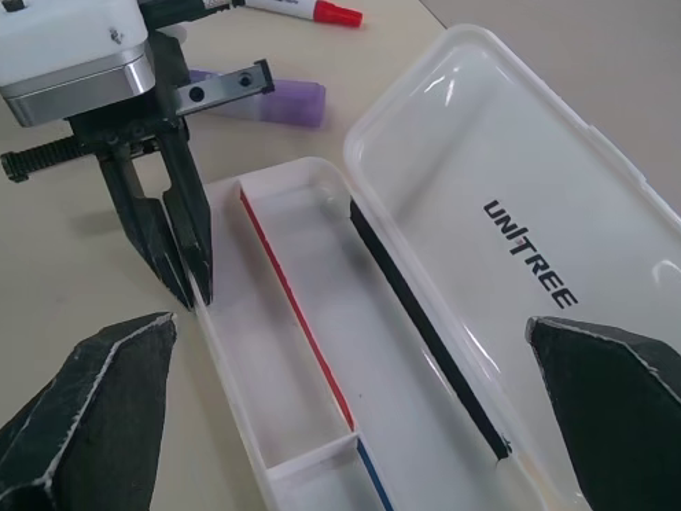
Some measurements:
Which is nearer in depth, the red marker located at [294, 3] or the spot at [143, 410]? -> The spot at [143, 410].
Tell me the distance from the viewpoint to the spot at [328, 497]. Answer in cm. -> Roughly 19.0 cm.
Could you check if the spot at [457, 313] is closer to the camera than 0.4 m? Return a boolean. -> True
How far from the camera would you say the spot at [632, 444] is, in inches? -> Roughly 3.0 in.
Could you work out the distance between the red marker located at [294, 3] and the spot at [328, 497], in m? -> Roughly 0.306 m.
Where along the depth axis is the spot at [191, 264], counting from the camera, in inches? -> Roughly 8.6 in.
